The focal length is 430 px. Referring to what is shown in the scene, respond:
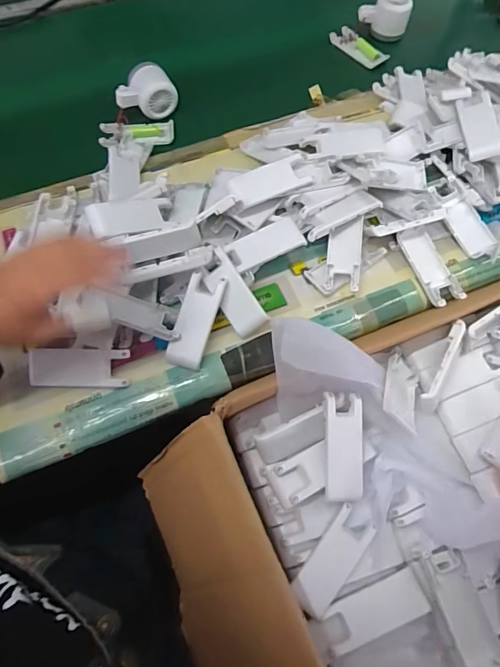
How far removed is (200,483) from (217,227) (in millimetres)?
283

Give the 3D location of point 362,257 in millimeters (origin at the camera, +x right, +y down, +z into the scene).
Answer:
(137, -93, 517)

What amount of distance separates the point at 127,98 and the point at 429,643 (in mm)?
738

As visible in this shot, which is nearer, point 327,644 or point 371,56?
point 327,644

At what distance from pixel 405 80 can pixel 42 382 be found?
64.8 cm

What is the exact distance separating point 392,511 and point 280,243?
1.001 ft

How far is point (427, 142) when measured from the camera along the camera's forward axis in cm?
55.1

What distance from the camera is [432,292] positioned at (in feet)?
1.629

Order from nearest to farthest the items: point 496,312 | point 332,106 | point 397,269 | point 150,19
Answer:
point 496,312 < point 397,269 < point 332,106 < point 150,19

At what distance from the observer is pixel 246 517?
1.219 feet

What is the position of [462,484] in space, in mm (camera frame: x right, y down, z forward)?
(213, 152, 427)

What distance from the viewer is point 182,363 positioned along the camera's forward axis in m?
0.453

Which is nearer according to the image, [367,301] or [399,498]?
[399,498]

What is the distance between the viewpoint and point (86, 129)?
65.0cm

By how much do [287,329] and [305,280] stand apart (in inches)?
5.87

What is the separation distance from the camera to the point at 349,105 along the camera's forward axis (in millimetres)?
652

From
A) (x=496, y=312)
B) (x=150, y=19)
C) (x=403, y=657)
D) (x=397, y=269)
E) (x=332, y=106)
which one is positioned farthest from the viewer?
(x=150, y=19)

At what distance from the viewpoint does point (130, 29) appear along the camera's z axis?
2.543ft

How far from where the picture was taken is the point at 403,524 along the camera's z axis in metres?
0.427

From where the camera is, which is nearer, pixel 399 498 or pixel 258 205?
pixel 399 498

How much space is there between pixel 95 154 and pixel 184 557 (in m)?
0.578

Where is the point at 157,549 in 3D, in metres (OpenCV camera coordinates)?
(-0.119, 0.280, 0.551)

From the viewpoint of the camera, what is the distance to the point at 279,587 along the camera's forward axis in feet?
1.144
